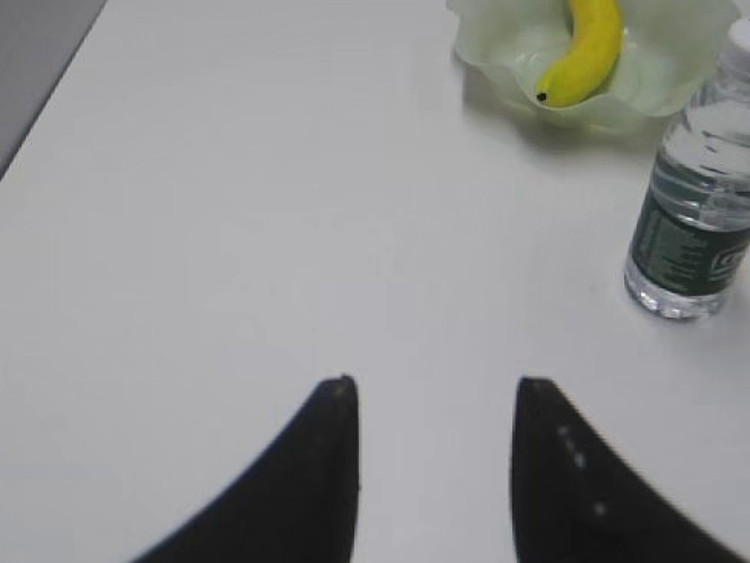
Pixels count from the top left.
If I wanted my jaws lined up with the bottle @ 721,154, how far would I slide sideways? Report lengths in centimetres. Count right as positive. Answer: +13.5
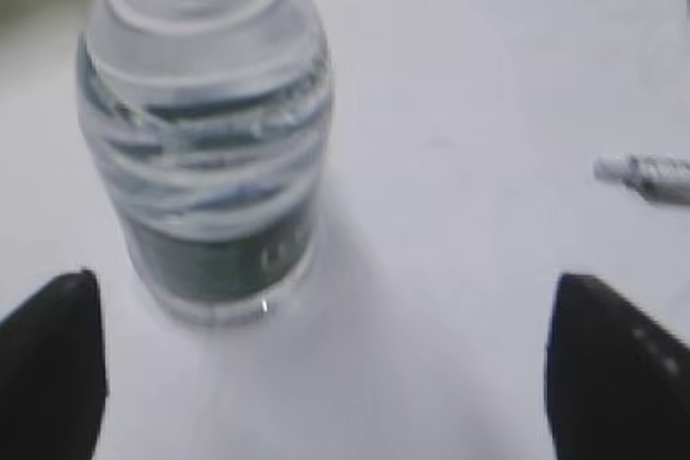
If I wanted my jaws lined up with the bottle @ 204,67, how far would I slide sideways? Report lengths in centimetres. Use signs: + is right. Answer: -2.2
